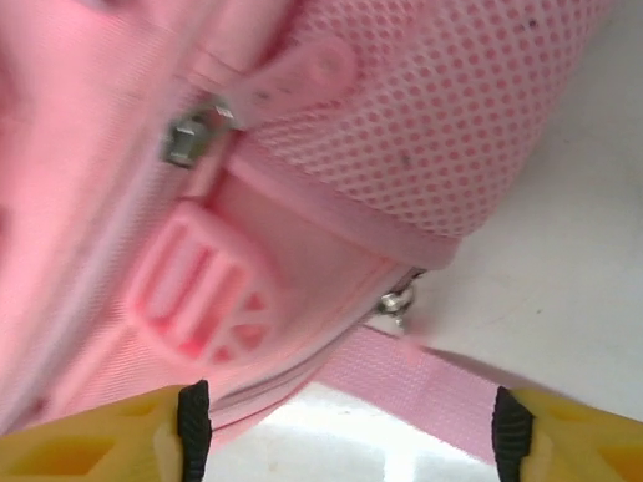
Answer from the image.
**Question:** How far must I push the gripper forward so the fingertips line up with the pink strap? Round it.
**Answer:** Around 0.06 m forward.

